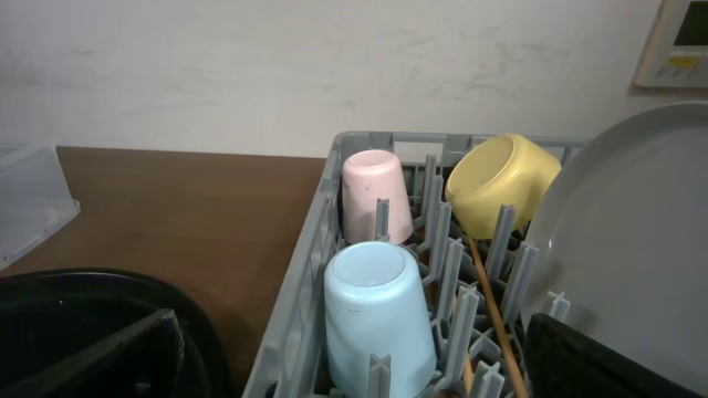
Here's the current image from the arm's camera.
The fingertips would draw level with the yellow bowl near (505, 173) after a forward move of 241 millimeters.
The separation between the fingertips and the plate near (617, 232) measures 251 millimeters.
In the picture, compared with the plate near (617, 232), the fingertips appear lower.
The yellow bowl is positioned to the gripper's right.
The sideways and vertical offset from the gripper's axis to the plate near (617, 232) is 191 millimeters to the right and 58 millimeters down.
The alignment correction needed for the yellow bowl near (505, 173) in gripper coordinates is 141 millimeters to the right and 46 millimeters down.
